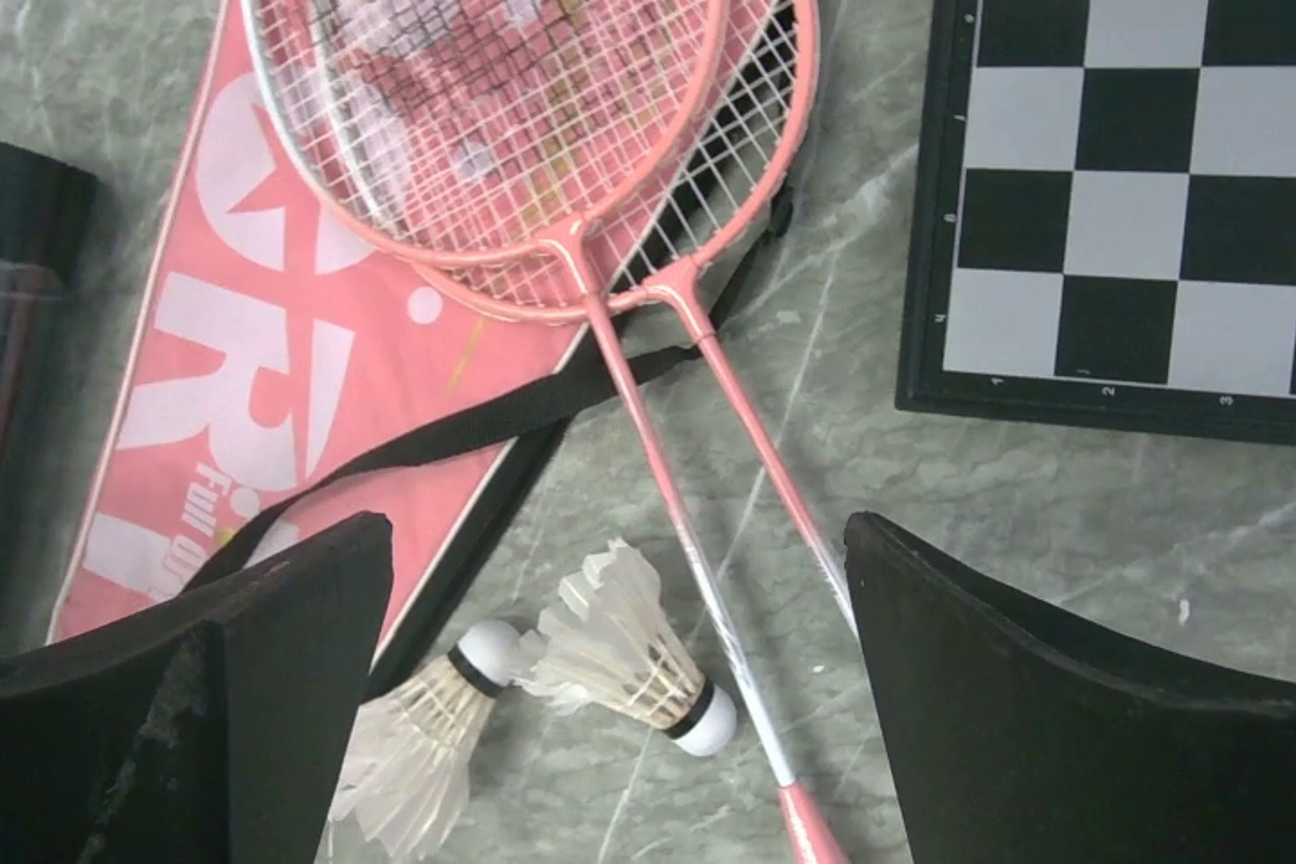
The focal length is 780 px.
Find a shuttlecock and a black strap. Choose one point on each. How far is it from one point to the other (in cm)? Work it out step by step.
Shuttlecock: at (603, 656), depth ≈ 26.6 cm
Black strap: at (573, 391), depth ≈ 30.6 cm
Offset in the image plane ≈ 9.3 cm
Depth offset = 30.6 - 26.6 = 4.0 cm
Distance = sqrt(offset in the image plane^2 + depth offset^2) = sqrt(9.3^2 + 4.0^2) = 10.1 cm
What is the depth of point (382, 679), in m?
0.32
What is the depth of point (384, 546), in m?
0.15
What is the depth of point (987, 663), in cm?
8.7
